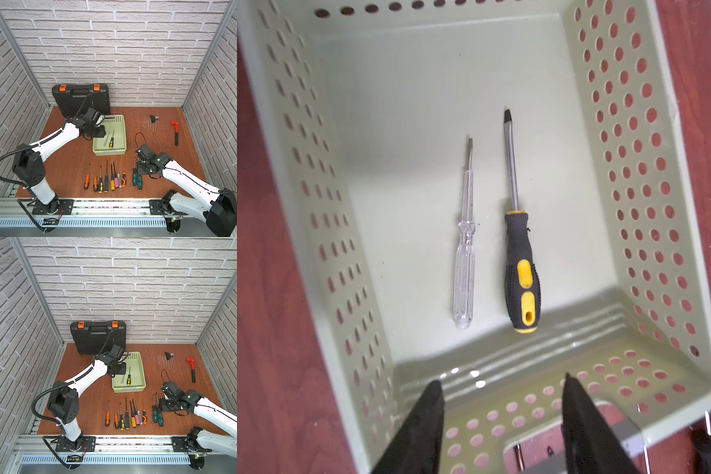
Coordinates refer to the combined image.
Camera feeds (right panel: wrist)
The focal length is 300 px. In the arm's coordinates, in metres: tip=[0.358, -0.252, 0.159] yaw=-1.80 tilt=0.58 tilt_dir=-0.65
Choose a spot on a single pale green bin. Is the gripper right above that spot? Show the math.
Single pale green bin: pixel (631, 127)
Where the gripper would land: (462, 296)
Offset right in the image ≈ 0.110 m
Offset up in the image ≈ 0.112 m
Image right, in the arm's axes = (cos(yaw), sin(yaw)) = (cos(-1.80), sin(-1.80)) = (-0.227, -0.974)
Image up, in the arm's axes = (-sin(yaw), cos(yaw)) = (0.974, -0.227)
Move = offset right · image right + offset up · image up = 0.110 · (-0.227, -0.974) + 0.112 · (0.974, -0.227) = (0.084, -0.133) m
Target = tip + move = (0.358, -0.252) + (0.084, -0.133) = (0.442, -0.385) m
Length of the move = √(0.084² + (-0.133)²) = 0.157 m
Lined up (within 0.02 m)? 0.157 ≥ 0.02, so no
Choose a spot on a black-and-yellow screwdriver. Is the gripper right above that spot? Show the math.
Black-and-yellow screwdriver: pixel (521, 268)
Where the gripper would land: (462, 296)
Offset right in the image ≈ 0.040 m
Offset up in the image ≈ 0.021 m
Image right, in the arm's axes = (cos(yaw), sin(yaw)) = (cos(-1.80), sin(-1.80)) = (-0.227, -0.974)
Image up, in the arm's axes = (-sin(yaw), cos(yaw)) = (0.974, -0.227)
Move = offset right · image right + offset up · image up = 0.040 · (-0.227, -0.974) + 0.021 · (0.974, -0.227) = (0.011, -0.044) m
Target = tip + move = (0.358, -0.252) + (0.011, -0.044) = (0.369, -0.296) m
Length of the move = √(0.011² + (-0.044)²) = 0.045 m
Lined up (within 0.02 m)? 0.045 ≥ 0.02, so no
